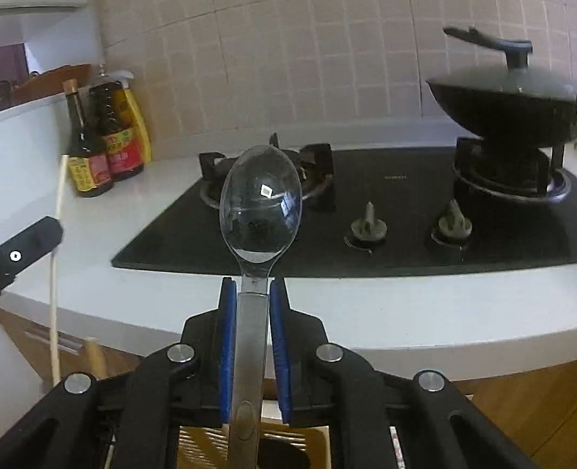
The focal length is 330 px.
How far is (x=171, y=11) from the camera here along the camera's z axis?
64.0 cm

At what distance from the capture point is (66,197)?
640mm

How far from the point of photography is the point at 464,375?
0.771 feet

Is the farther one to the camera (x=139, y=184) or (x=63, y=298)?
(x=139, y=184)

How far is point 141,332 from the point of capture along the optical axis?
285mm

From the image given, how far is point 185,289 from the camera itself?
0.325 metres

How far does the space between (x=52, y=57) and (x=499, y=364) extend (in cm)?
119.1

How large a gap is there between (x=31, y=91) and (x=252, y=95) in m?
0.560

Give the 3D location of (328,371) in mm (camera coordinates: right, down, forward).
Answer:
(10, 34, 76)

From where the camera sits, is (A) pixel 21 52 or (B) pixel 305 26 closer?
(B) pixel 305 26

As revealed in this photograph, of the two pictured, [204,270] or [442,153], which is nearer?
[204,270]

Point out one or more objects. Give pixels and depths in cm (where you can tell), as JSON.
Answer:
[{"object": "lidded wok", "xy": [519, 102], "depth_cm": 29.8}, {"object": "black gas hob", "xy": [417, 226], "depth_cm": 36.8}, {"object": "metal spoon", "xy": [259, 204]}]

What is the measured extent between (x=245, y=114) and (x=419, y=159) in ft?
1.384

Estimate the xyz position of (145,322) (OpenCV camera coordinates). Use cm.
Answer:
(-13.3, 8.5, 28.5)

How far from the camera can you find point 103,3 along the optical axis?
635 mm

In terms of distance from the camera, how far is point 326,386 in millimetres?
76

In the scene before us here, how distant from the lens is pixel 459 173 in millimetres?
466

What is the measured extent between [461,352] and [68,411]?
0.254 m
